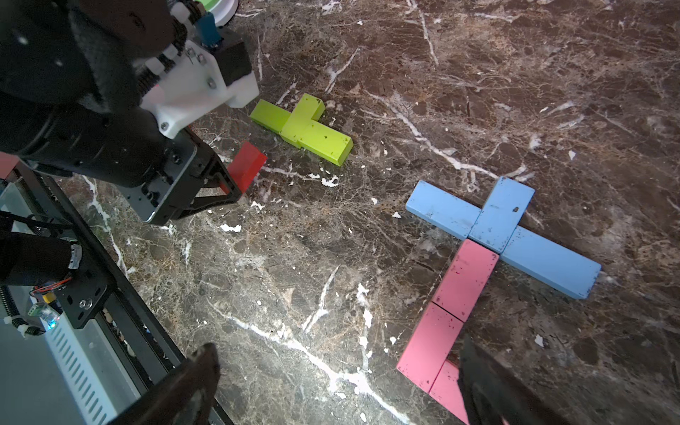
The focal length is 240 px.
What move do the gripper fingers need, in their own frame, to reach the green blocks @ column 301, row 127? I need it in cm.
4.5 cm left, 5.0 cm up, 24.3 cm forward

How far must the arm move sideways so the gripper is aligned with the black rail @ column 110, row 279? I need it in cm.
31.1 cm left

Estimate how much forward motion is left before the fingertips draw level with the black rail @ column 110, row 279. I need it in cm.
19.1 cm

